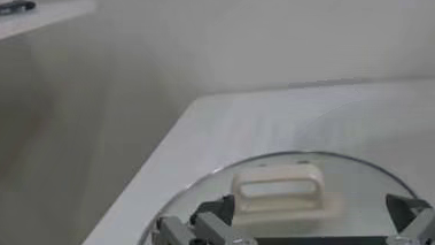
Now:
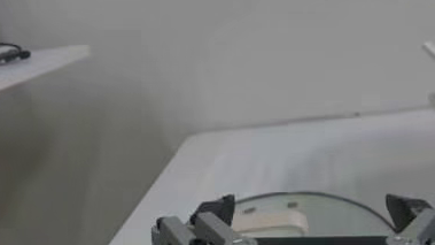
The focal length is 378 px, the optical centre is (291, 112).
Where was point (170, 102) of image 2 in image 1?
[177, 63]
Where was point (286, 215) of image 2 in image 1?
[299, 169]
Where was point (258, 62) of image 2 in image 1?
[268, 24]
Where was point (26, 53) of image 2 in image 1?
[31, 4]
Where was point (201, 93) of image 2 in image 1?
[208, 54]
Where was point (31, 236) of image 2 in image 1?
[37, 195]
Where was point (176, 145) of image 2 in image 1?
[182, 107]
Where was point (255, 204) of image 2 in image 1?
[264, 161]
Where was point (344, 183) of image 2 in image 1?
[355, 144]
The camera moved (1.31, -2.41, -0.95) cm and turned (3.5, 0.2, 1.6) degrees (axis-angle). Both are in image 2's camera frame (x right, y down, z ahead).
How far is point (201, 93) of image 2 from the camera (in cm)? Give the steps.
Same point in image 1: (208, 54)
Lens distortion: small
Without the rotation = (208, 54) rotated by (-3.5, -0.2, -1.6) degrees = (206, 80)
Shift in y = 80 - 93 = -13 px
Pixels from centre = 80 - 112 = -32 px
Depth = (focal length · move down - pixels from centre · move ahead) / shift = (378 · (-2.41) - (-32) · (-0.95)) / (-13) = (-910.98 - 30.4) / (-13) = -941.38 / (-13) = 72.4 cm
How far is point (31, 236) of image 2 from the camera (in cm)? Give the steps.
Same point in image 1: (37, 195)
Lens distortion: small
Without the rotation = (37, 195) rotated by (-3.5, -0.2, -1.6) degrees = (34, 227)
Shift in y = 227 - 236 = -9 px, too small to triangulate
Depth by eye ≈ 87.9 cm
